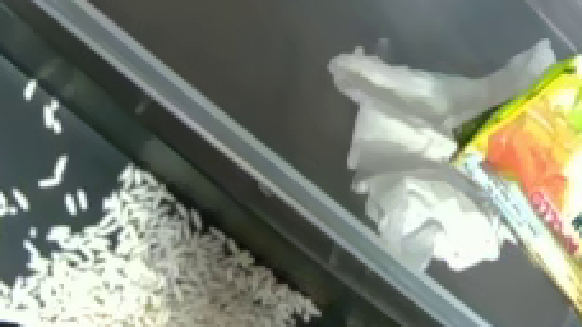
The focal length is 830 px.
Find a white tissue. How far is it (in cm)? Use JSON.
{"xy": [414, 103], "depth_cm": 27.8}
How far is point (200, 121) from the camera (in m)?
0.261
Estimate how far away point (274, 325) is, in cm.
28.1
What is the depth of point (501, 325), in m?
0.317
